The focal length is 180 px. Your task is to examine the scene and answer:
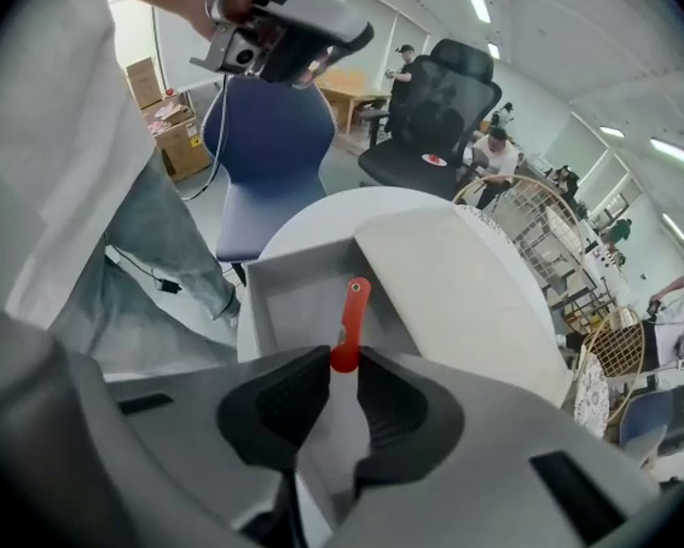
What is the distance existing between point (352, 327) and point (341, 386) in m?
0.086

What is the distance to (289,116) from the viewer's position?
1.470 feet

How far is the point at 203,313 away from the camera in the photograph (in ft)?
2.688

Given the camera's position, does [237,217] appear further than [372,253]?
Yes

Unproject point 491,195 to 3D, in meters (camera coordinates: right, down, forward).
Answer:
(1.593, -0.809, 1.501)

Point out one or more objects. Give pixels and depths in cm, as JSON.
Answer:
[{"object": "knife", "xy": [349, 317], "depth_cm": 11.4}, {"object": "box tray", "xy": [279, 305], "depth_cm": 19.3}, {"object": "lid", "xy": [446, 269], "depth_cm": 15.5}]

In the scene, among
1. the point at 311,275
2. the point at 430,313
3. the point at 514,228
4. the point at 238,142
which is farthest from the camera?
the point at 514,228

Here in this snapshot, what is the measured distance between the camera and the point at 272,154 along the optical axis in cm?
54.2

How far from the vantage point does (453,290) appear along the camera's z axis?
146mm

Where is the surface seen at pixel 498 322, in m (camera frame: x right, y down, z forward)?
(0.140, 0.046, 0.133)

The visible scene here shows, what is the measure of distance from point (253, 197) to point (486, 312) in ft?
2.319

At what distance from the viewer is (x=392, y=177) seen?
0.763 metres

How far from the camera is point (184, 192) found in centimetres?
114.6

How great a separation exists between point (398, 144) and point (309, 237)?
1.083 meters

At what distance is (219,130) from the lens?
0.415 metres

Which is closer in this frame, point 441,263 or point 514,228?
point 441,263

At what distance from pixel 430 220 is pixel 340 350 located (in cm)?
15.7

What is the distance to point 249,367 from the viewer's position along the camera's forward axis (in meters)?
0.075
